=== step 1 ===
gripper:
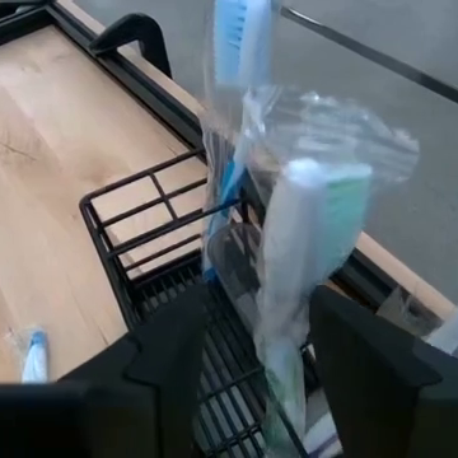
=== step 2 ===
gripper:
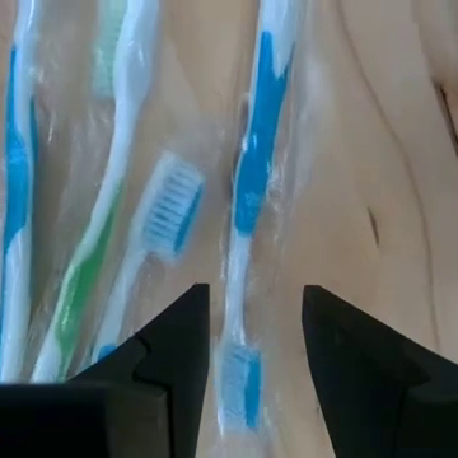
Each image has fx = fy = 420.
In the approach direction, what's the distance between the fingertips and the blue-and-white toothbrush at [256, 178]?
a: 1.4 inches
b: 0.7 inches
a
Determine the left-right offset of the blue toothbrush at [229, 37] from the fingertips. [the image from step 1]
left by 0.3 inches
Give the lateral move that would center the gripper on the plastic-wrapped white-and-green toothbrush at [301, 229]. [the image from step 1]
right by 0.3 inches
